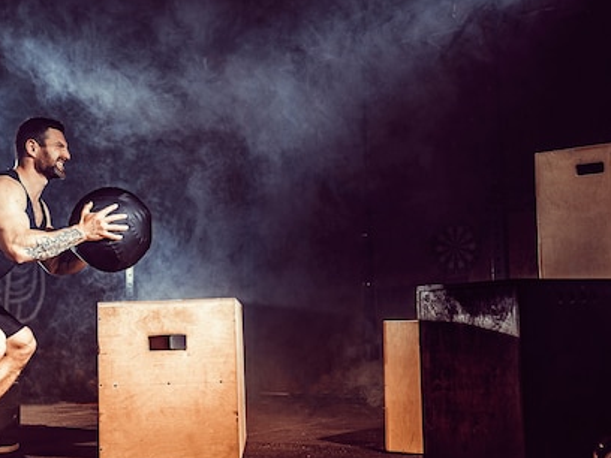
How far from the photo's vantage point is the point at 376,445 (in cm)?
446

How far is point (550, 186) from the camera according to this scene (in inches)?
158

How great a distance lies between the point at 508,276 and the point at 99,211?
4024 millimetres

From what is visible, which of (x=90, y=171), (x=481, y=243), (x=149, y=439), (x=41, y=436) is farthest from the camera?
(x=90, y=171)

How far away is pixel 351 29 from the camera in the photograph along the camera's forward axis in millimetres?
7764

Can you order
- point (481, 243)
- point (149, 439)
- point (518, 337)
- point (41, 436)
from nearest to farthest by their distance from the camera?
point (518, 337)
point (149, 439)
point (41, 436)
point (481, 243)

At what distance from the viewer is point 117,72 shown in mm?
8403

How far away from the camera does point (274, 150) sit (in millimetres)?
7935

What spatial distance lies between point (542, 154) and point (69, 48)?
6.31 metres

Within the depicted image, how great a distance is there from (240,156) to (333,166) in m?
1.09

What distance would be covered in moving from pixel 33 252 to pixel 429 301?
2.29 meters

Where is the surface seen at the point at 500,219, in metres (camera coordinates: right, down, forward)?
(1.87, -0.09, 6.97)

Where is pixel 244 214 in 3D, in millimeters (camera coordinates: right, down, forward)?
(-682, -160, 7991)

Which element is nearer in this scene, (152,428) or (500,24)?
(152,428)

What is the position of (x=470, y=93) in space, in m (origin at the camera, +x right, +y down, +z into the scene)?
(1.65, -1.36, 7.23)

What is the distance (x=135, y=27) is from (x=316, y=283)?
12.2 ft

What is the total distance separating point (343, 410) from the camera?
641 centimetres

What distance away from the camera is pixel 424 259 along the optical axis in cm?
726

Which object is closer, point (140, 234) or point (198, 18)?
point (140, 234)

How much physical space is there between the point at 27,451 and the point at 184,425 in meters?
1.48

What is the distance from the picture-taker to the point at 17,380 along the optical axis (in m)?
4.89

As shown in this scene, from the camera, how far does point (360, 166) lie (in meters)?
7.64

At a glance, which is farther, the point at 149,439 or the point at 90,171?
the point at 90,171
